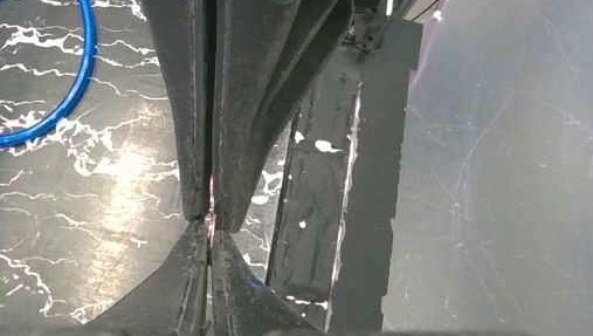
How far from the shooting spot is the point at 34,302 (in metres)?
0.450

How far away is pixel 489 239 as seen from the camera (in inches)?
22.34

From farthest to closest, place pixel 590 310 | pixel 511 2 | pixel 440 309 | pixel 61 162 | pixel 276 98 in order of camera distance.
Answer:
pixel 511 2 > pixel 590 310 > pixel 440 309 > pixel 61 162 > pixel 276 98

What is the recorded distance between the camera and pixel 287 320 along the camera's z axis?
0.083 m

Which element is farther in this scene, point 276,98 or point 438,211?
point 438,211

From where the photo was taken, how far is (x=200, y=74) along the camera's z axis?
0.121 meters

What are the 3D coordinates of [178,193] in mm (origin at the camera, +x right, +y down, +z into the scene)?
(-122, 27, 511)

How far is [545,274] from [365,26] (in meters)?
0.329

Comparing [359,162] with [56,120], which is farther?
[359,162]

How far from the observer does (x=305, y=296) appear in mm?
509

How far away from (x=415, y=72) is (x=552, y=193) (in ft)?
0.653

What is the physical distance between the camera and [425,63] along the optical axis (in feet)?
2.030

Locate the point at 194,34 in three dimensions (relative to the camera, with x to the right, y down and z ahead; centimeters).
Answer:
(-2.4, -3.1, 11.5)

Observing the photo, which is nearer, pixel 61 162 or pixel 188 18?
pixel 188 18

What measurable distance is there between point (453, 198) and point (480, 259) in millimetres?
68

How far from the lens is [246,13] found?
10.9 centimetres

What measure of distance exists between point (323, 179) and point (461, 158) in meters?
0.158

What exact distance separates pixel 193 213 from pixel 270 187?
39.0 centimetres

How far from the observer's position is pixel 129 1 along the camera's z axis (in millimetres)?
566

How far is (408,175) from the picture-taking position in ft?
1.873

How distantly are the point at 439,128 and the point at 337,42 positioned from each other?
17.92 inches

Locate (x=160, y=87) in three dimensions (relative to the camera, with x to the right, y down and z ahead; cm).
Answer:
(-14.9, -8.9, 54.2)

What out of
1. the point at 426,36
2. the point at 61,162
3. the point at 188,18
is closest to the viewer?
the point at 188,18
